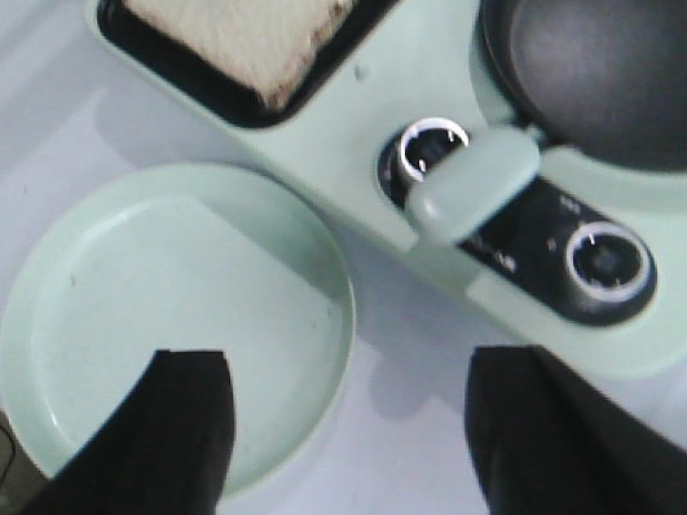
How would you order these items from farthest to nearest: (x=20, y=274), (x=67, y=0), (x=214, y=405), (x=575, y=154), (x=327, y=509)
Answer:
(x=67, y=0) → (x=20, y=274) → (x=327, y=509) → (x=575, y=154) → (x=214, y=405)

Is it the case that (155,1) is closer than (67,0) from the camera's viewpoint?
Yes

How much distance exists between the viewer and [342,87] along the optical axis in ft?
1.02

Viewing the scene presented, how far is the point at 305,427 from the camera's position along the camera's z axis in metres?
0.32

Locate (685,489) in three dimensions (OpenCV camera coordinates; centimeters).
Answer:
(3.8, 2.5, 7.3)

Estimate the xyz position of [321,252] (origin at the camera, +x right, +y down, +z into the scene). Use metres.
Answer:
(-0.012, -0.002, 0.342)

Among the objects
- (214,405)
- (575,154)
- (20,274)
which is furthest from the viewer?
(20,274)

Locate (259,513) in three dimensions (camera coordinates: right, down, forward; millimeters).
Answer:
(-41, 124, 318)

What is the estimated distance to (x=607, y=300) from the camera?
10.33 inches

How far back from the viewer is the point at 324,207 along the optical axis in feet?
1.02

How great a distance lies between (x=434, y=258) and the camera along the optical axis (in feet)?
0.94

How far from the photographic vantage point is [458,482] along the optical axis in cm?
31.6

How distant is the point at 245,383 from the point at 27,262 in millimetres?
135

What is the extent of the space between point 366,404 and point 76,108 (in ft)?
0.83

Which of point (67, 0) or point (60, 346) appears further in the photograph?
point (67, 0)

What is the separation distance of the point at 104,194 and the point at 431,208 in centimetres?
19.8

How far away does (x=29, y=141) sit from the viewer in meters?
0.39

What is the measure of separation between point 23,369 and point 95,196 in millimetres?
98

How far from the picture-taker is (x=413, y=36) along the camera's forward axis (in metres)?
0.32

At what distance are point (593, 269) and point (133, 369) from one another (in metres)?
0.23

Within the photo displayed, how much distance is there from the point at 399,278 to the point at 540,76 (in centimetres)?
12.4

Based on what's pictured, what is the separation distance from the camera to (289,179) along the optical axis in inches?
12.33
